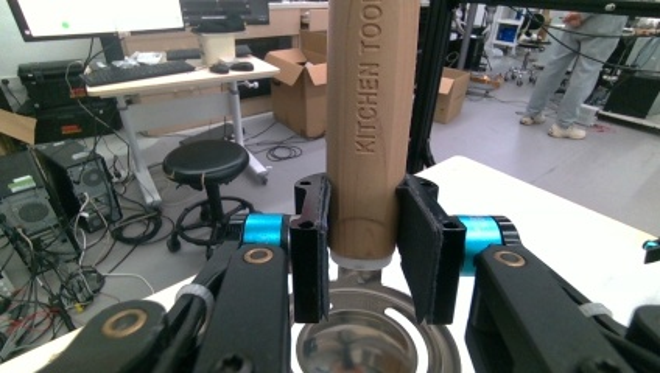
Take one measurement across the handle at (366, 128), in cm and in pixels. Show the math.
Real size ≈ 2.3 cm
Endpoints: (328, 127), (408, 131)
Size in pixels = √((408 - 328)² + (131 - 127)²) = 80 px
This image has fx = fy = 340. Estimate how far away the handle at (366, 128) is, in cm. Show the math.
Distance = focal length × real size / size in pixels = 340 × 2.3 / 80 = 9.8 cm
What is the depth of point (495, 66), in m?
4.138
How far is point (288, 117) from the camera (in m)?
2.461
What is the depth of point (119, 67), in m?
1.413
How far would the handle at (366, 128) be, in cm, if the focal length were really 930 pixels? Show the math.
Distance = focal length × real size / size in pixels = 930 × 2.3 / 80 = 26.7 cm
